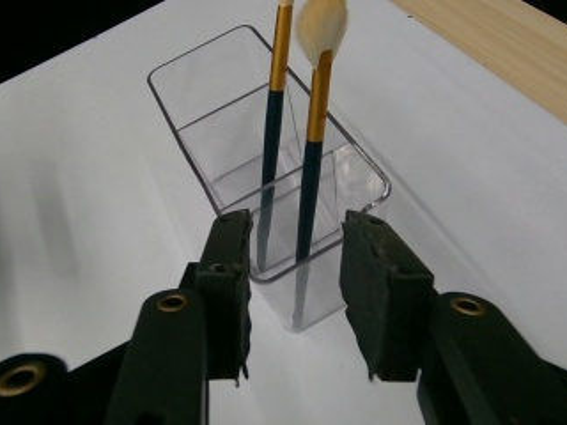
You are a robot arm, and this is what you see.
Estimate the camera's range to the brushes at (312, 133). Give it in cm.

16.0 centimeters.

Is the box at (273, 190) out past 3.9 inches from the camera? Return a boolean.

True

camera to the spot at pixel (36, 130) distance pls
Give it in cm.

34.4 centimeters.

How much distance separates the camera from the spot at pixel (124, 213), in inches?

11.2 inches.

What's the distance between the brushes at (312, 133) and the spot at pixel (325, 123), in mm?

7 millimeters.

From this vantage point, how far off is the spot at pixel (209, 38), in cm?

36.9 centimeters.

